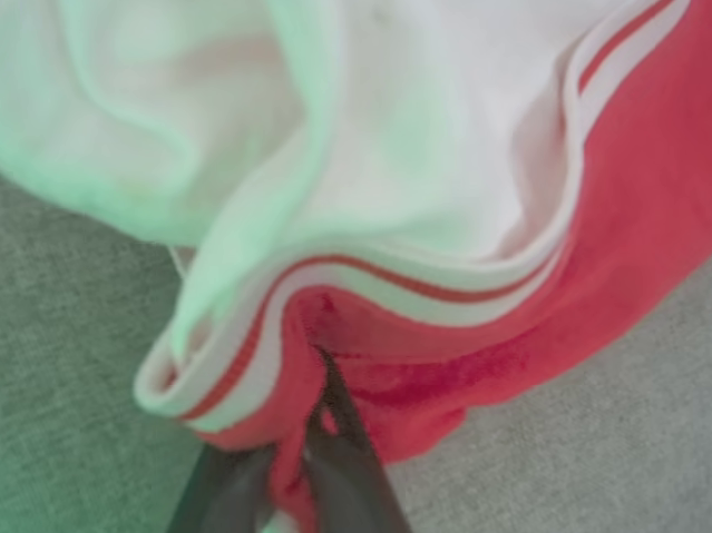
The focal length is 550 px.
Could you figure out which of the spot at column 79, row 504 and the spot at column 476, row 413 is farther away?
The spot at column 476, row 413.

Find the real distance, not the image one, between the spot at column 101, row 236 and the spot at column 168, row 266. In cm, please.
1.1 cm.

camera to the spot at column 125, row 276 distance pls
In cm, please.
8.3 cm.

